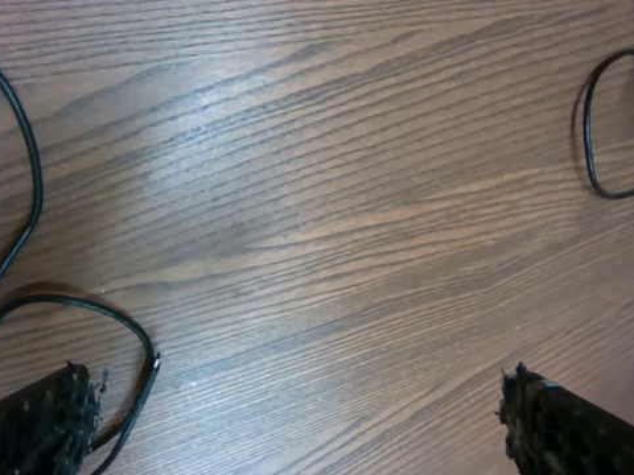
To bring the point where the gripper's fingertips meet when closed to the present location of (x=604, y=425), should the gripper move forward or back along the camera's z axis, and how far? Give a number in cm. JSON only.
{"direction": "back", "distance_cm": 2.5}

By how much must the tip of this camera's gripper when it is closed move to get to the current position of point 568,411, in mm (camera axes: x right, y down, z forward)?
(48, -3, -18)

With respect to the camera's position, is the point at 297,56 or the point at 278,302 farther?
the point at 278,302

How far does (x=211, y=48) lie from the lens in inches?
10.15

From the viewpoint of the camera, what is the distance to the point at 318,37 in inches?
11.05

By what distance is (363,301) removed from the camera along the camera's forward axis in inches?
12.95

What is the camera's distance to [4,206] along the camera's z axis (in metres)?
0.232

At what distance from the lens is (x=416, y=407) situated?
0.366 m

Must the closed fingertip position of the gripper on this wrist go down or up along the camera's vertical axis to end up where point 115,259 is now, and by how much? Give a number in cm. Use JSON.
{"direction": "up", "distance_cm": 2.1}

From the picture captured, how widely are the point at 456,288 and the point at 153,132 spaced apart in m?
0.260

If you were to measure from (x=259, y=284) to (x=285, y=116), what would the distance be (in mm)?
114

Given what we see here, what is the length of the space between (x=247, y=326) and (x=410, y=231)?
14.2 cm

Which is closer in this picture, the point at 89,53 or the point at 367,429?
the point at 89,53

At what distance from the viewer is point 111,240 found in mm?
256

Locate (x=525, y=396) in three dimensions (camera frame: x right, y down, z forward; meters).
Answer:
(0.044, 0.034, 0.092)

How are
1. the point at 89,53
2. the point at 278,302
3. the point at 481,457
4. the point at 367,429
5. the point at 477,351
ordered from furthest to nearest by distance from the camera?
the point at 481,457, the point at 477,351, the point at 367,429, the point at 278,302, the point at 89,53

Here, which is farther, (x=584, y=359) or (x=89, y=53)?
(x=584, y=359)

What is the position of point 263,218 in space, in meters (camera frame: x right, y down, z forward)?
(-0.036, -0.013, 0.288)

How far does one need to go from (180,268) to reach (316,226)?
0.096 meters

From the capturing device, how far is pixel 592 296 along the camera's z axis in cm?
42.4

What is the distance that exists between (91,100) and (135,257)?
0.310 ft

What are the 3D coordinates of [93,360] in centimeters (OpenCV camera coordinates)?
(-14.0, 7.7, 26.3)

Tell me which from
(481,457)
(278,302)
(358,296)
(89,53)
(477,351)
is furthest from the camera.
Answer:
(481,457)

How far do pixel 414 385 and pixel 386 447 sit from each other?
0.191 feet

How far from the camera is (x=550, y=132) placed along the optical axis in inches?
14.45

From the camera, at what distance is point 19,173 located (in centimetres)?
23.2

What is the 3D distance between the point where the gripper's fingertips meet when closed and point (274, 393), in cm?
23.5
